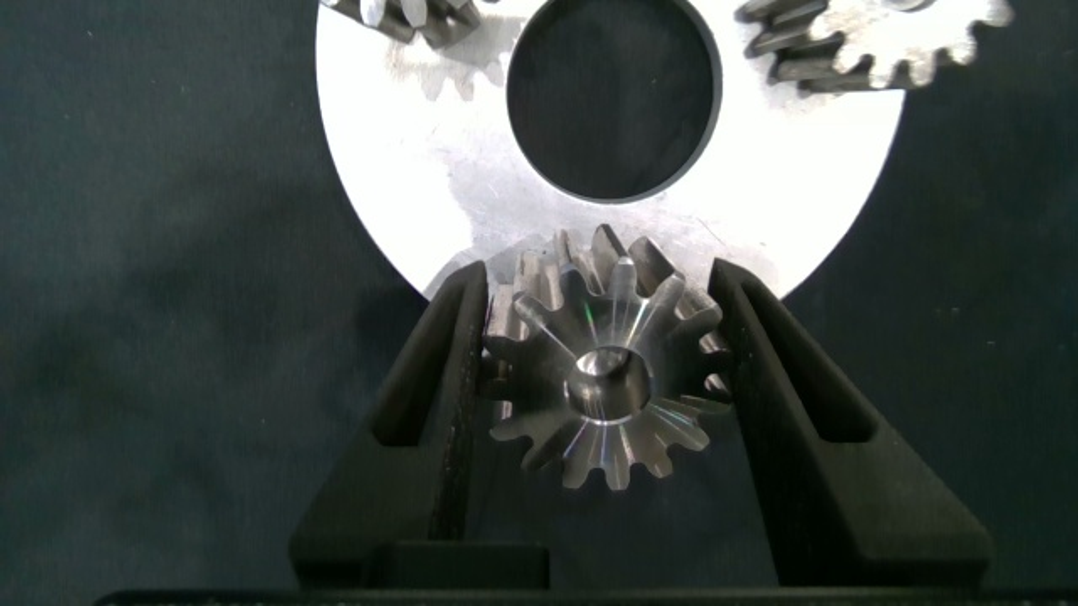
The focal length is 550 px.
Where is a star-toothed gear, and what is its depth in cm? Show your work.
Location: (608, 350)
Endpoints: (604, 475), (612, 231)
Size in pixels = √((612 − 604)² + (475 − 231)²) = 244 px
Real size ≈ 5.0 cm
Distance = focal length × real size / size in pixels = 550 × 5.0 / 244 = 11.3 cm
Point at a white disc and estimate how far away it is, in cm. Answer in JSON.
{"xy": [450, 196], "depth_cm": 13.3}
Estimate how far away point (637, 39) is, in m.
0.129
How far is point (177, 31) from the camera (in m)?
0.129
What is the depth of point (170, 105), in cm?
13.4
